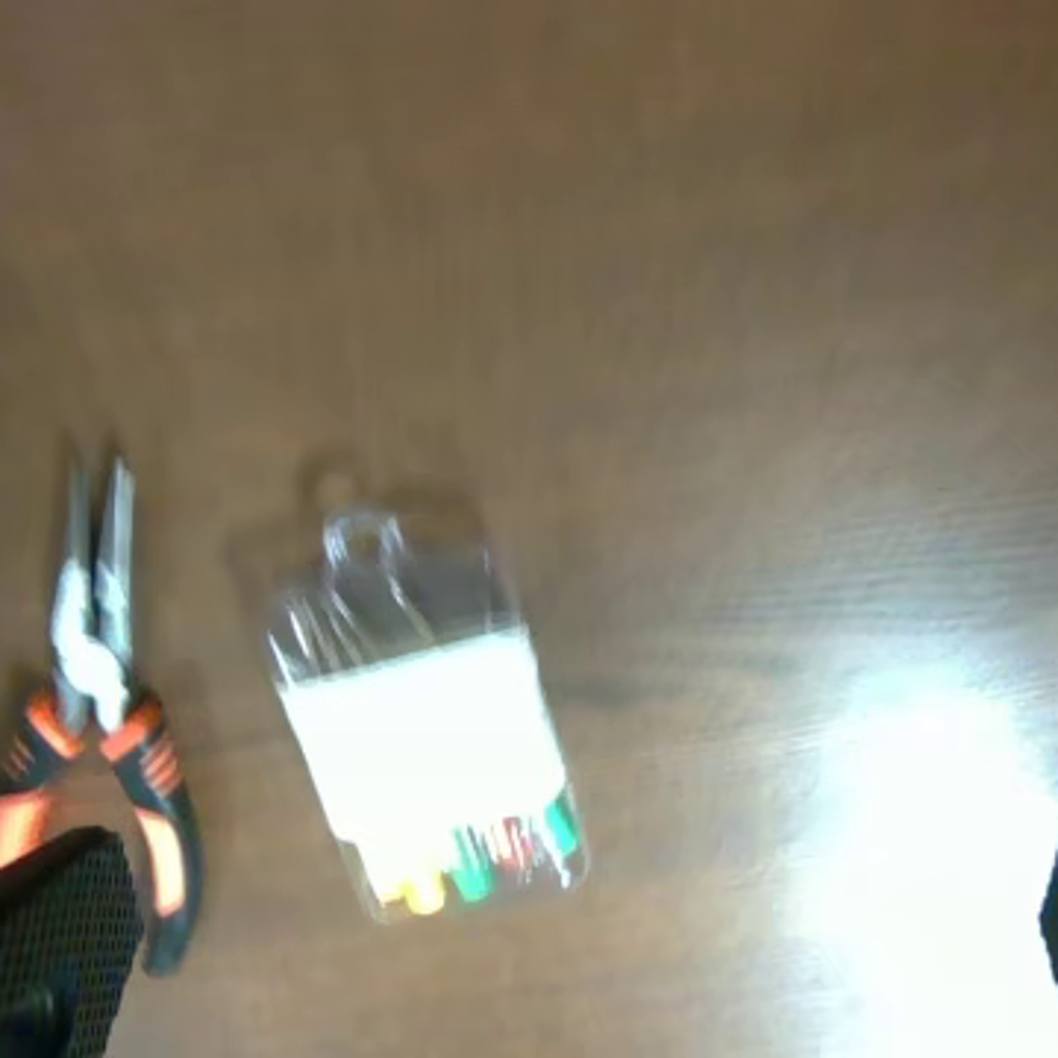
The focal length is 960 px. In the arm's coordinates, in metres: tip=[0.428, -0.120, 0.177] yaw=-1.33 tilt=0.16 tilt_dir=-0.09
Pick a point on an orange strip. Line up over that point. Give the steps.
Orange strip: at (163, 841)
Going straight down, the gripper lands at: (545, 471)
Gap right in the image: about -0.115 m
Gap up in the image: about -0.111 m
Image right, in the arm's axes = (cos(yaw), sin(yaw)) = (cos(-1.33), sin(-1.33)) = (0.238, -0.971)
Image up, in the arm's axes = (-sin(yaw), cos(yaw)) = (0.971, 0.238)
Move = gap right * image right + gap up * image up = -0.115 * (0.238, -0.971) + (-0.111) * (0.971, 0.238) = (-0.135, 0.085) m
Target = tip + move = (0.428, -0.120) + (-0.135, 0.085) = (0.293, -0.035) m
Distance to move = sqrt((-0.135)^2 + 0.085^2) = 0.160 m
Already lined up (within 0.02 m)? 0.160 >= 0.02, so no
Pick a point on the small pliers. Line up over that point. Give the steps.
Small pliers: at (92, 618)
Going straight down, the gripper lands at: (545, 471)
Gap right in the image: about -0.130 m
Gap up in the image: about -0.041 m
Image right, in the arm's axes = (cos(yaw), sin(yaw)) = (cos(-1.33), sin(-1.33)) = (0.238, -0.971)
Image up, in the arm's axes = (-sin(yaw), cos(yaw)) = (0.971, 0.238)
Move = gap right * image right + gap up * image up = -0.130 * (0.238, -0.971) + (-0.041) * (0.971, 0.238) = (-0.071, 0.116) m
Target = tip + move = (0.428, -0.120) + (-0.071, 0.116) = (0.357, -0.004) m
Distance to move = sqrt((-0.071)^2 + 0.116^2) = 0.136 m
Already lined up (within 0.02 m)? 0.136 >= 0.02, so no
